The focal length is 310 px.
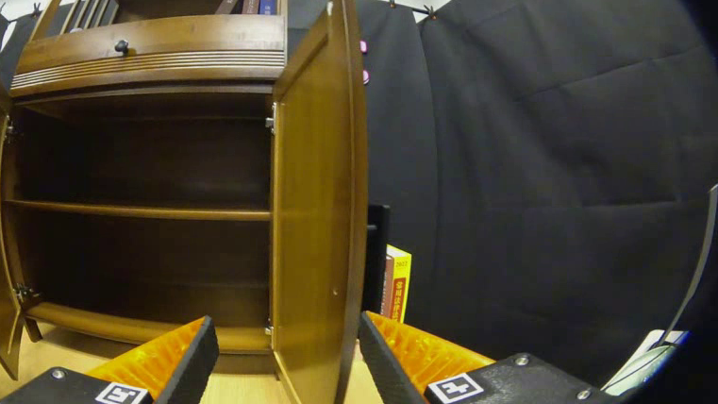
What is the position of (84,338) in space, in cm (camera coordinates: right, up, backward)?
(-61.0, -40.7, -42.6)

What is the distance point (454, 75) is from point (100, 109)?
3.964 ft

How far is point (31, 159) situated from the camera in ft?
1.15

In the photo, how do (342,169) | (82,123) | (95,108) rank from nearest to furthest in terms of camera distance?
1. (342,169)
2. (95,108)
3. (82,123)

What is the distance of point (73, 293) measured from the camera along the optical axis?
1.544ft

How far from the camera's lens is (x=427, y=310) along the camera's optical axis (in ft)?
3.78

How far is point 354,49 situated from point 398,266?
47.8cm

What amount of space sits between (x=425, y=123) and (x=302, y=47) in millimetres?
929

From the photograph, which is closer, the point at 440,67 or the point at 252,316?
the point at 252,316

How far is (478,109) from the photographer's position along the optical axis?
1.01 meters

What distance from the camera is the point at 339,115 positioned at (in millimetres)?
206

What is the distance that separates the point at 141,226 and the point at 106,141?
12.17 inches

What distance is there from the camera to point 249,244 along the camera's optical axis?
792 mm

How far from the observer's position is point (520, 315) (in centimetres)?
81.8

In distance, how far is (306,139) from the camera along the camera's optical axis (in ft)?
0.94

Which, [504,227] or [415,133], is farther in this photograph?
[415,133]

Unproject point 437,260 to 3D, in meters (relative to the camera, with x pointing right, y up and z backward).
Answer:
(0.318, -0.263, -1.157)

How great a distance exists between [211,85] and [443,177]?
3.082 feet

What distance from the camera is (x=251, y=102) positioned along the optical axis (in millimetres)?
513

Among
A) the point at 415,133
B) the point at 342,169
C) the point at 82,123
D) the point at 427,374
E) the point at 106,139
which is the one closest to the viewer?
the point at 427,374

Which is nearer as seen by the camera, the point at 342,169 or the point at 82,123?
the point at 342,169

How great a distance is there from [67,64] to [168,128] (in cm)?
39.2

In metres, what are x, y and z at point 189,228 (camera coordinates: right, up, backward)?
(-0.460, -0.093, -0.735)
